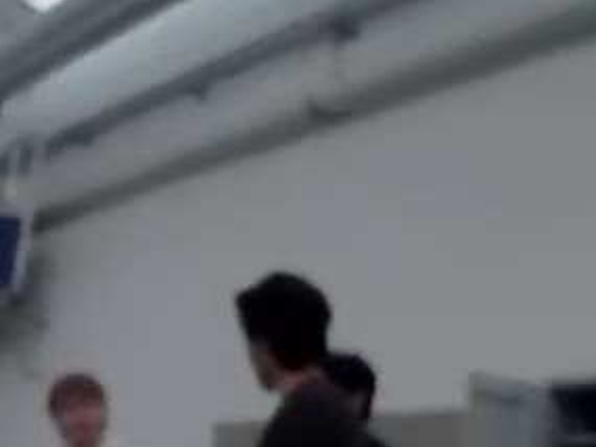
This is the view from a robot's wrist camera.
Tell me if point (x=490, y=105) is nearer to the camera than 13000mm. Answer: yep
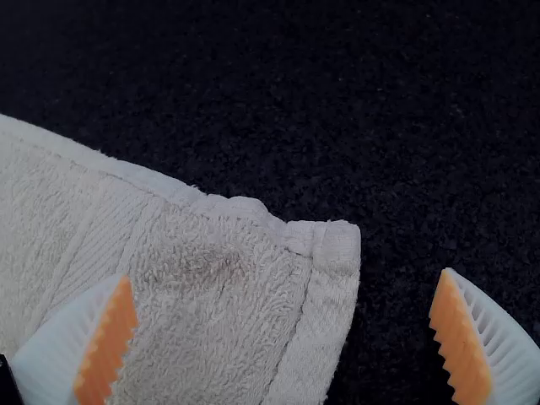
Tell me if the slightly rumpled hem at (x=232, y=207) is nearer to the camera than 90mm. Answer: nope
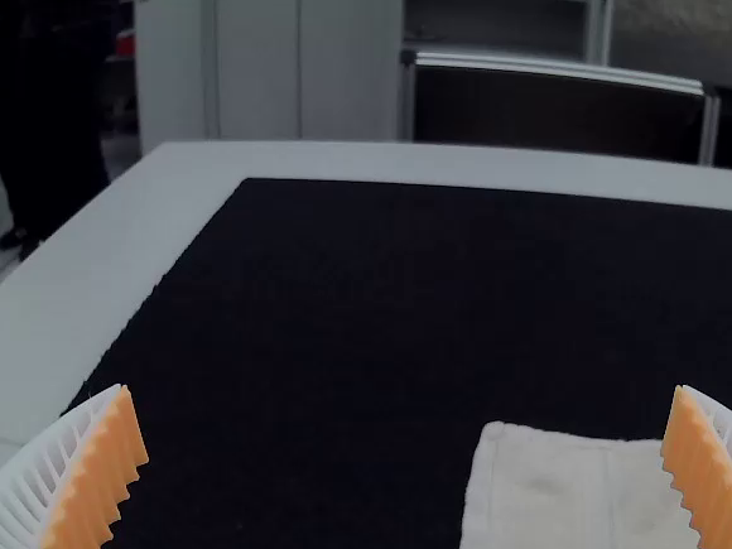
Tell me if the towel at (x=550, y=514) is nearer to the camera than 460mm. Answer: yep
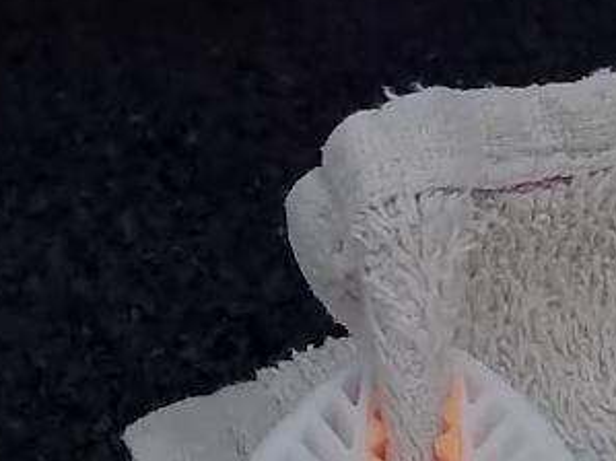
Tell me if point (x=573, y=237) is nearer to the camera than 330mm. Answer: yep
